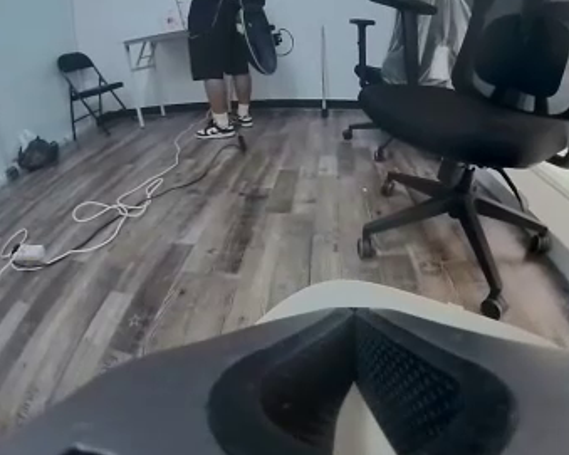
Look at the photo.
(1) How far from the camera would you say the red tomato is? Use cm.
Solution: I don't see any red tomato in this image.
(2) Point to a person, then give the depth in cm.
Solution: (x=217, y=19), 119 centimetres
